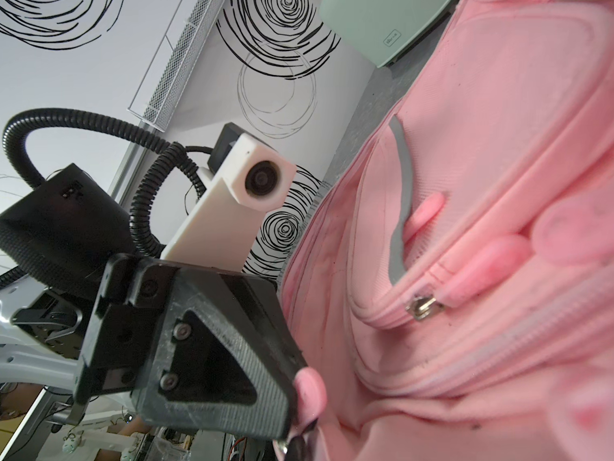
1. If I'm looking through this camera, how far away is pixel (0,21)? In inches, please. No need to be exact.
21 inches
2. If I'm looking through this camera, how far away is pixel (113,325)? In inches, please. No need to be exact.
5 inches
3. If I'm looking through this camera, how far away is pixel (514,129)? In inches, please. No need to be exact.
4 inches
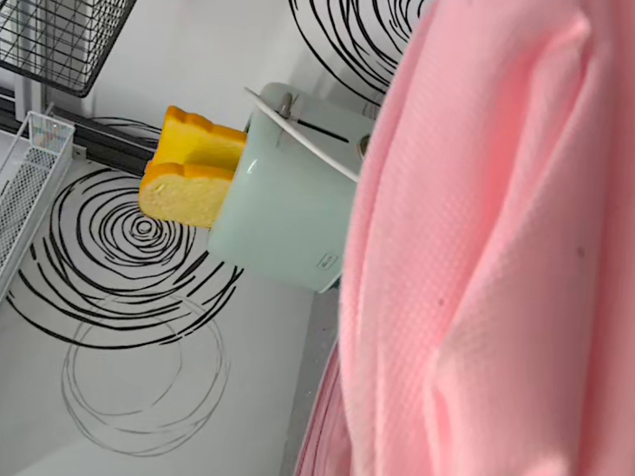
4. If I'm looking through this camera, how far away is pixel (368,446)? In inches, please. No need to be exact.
4 inches
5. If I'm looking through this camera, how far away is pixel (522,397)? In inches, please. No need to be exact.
3 inches
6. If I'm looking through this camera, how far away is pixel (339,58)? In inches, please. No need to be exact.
29 inches
